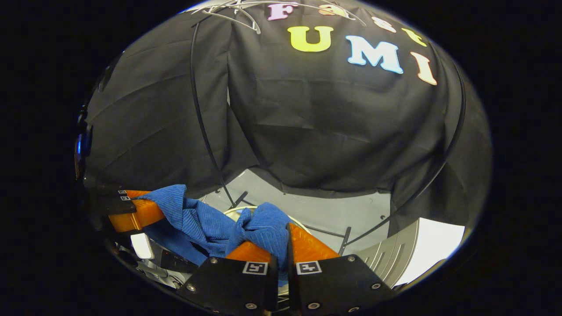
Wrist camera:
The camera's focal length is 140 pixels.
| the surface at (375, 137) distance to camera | 75.2cm |
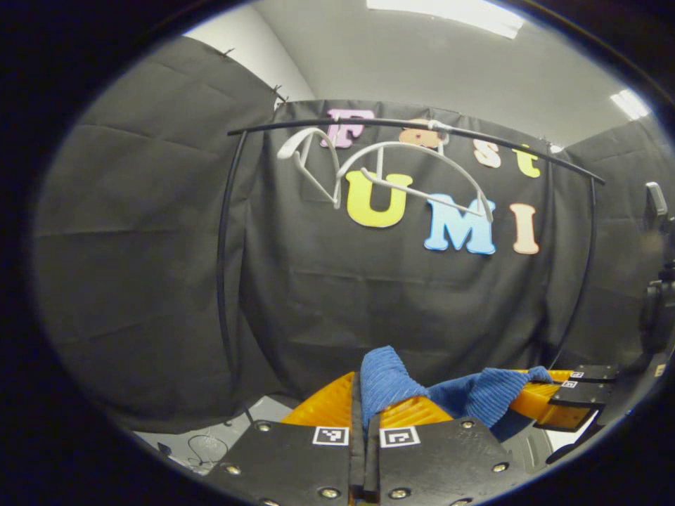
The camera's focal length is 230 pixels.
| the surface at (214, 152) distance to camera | 84.7cm |
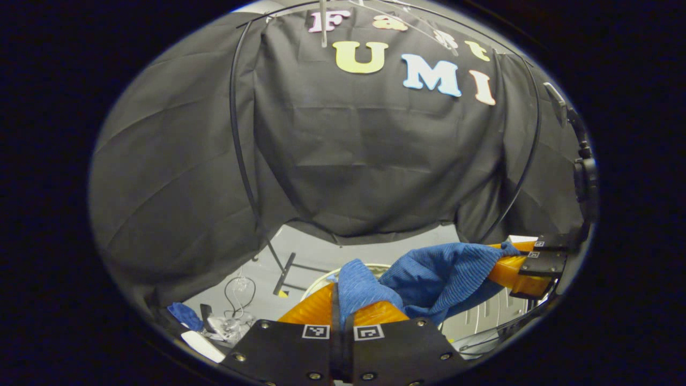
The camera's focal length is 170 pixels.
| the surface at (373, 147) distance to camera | 85.1cm |
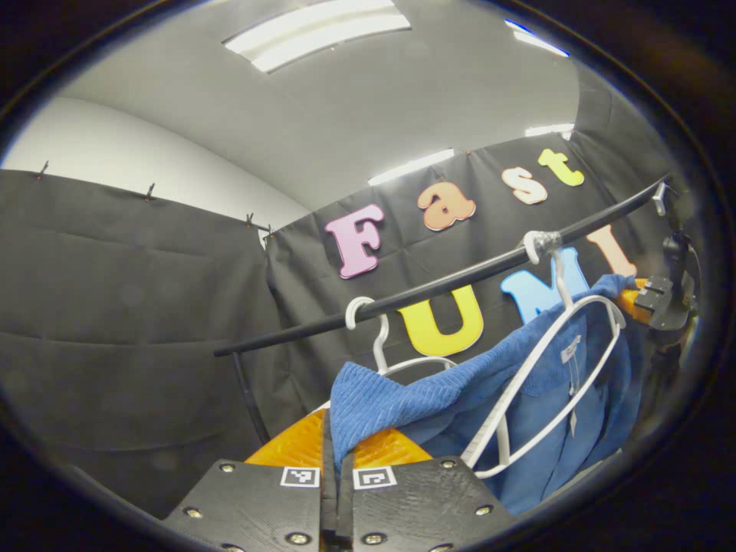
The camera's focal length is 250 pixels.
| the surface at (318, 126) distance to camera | 187.8cm |
